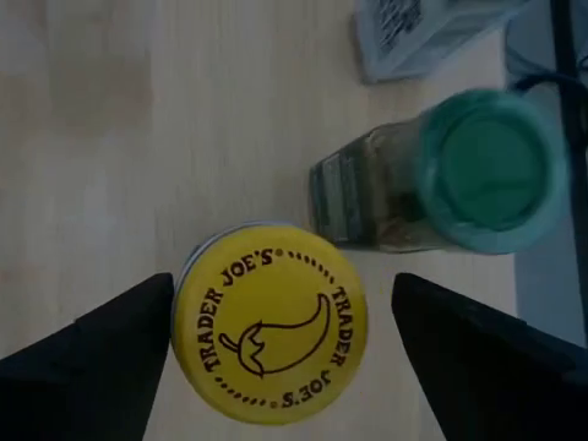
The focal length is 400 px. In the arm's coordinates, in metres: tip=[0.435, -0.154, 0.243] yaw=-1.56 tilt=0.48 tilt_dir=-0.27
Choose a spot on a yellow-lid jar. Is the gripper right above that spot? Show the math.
Yellow-lid jar: pixel (270, 321)
Going straight down, the gripper lands at: (285, 290)
Error right in the picture ≈ -0.007 m
Error up in the picture ≈ -0.006 m
Picture right, in the arm's axes = (cos(yaw), sin(yaw)) = (cos(-1.56), sin(-1.56)) = (0.011, -1.000)
Picture up, in the arm's axes = (-sin(yaw), cos(yaw)) = (1.000, 0.011)
Move = error right × picture right + error up × picture up = -0.007 × (0.011, -1.000) + (-0.006) × (1.000, 0.011) = (-0.006, 0.007) m
New position = tip + move = (0.435, -0.154) + (-0.006, 0.007) = (0.429, -0.147) m
Length of the move = √((-0.006)² + 0.007²) = 0.009 m
Lined up (within 0.02 m)? 0.009 < 0.02, so yes
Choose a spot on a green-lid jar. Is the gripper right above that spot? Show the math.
Green-lid jar: pixel (488, 161)
Going straight down, the gripper lands at: (285, 290)
Error right in the picture ≈ 0.054 m
Error up in the picture ≈ 0.035 m
Picture right, in the arm's axes = (cos(yaw), sin(yaw)) = (cos(-1.56), sin(-1.56)) = (0.011, -1.000)
Picture up, in the arm's axes = (-sin(yaw), cos(yaw)) = (1.000, 0.011)
Move = error right × picture right + error up × picture up = 0.054 × (0.011, -1.000) + 0.035 × (1.000, 0.011) = (0.036, -0.054) m
New position = tip + move = (0.435, -0.154) + (0.036, -0.054) = (0.471, -0.208) m
Length of the move = √(0.036² + (-0.054)²) = 0.065 m
Lined up (within 0.02 m)? 0.065 ≥ 0.02, so no
